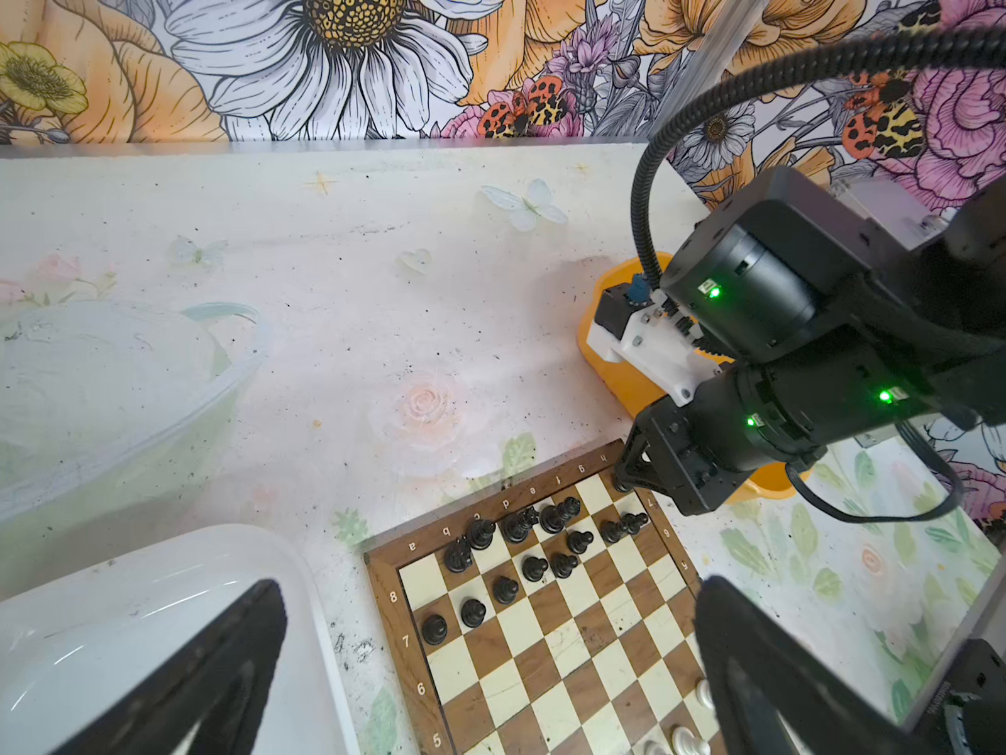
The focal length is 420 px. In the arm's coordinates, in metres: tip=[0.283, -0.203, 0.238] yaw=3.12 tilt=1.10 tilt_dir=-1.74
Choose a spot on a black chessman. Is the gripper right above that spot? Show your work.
Black chessman: pixel (434, 630)
Going straight down, the gripper lands at: (392, 657)
Error right in the image ≈ 0.025 m
Error up in the image ≈ 0.013 m
Image right, in the arm's axes = (cos(yaw), sin(yaw)) = (cos(3.12), sin(3.12)) = (-1.000, 0.022)
Image up, in the arm's axes = (-sin(yaw), cos(yaw)) = (-0.022, -1.000)
Move = error right × image right + error up × image up = 0.025 × (-1.000, 0.022) + 0.013 × (-0.022, -1.000) = (-0.025, -0.012) m
New position = tip + move = (0.283, -0.203) + (-0.025, -0.012) = (0.258, -0.215) m
Distance to move = √((-0.025)² + (-0.012)²) = 0.028 m
Lined up (within 0.02 m)? 0.028 ≥ 0.02, so no
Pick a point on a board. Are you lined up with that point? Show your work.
Board: pixel (577, 672)
Going straight down, the gripper lands at: (392, 657)
Error right in the image ≈ 0.124 m
Error up in the image ≈ -0.007 m
Image right, in the arm's axes = (cos(yaw), sin(yaw)) = (cos(3.12), sin(3.12)) = (-1.000, 0.022)
Image up, in the arm's axes = (-sin(yaw), cos(yaw)) = (-0.022, -1.000)
Move = error right × image right + error up × image up = 0.124 × (-1.000, 0.022) + (-0.007) × (-0.022, -1.000) = (-0.124, 0.010) m
New position = tip + move = (0.283, -0.203) + (-0.124, 0.010) = (0.159, -0.193) m
Distance to move = √((-0.124)² + 0.010²) = 0.124 m
Lined up (within 0.02 m)? 0.124 ≥ 0.02, so no
